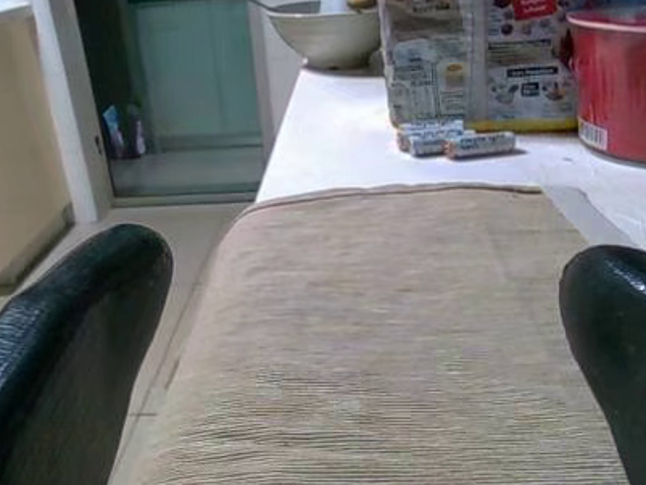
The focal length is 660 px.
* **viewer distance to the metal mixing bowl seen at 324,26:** 0.649 m
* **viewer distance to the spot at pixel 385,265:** 0.293 m
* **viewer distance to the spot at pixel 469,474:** 0.178 m
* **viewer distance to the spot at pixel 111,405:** 0.083 m
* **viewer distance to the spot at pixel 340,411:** 0.204 m
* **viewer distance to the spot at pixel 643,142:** 0.382 m
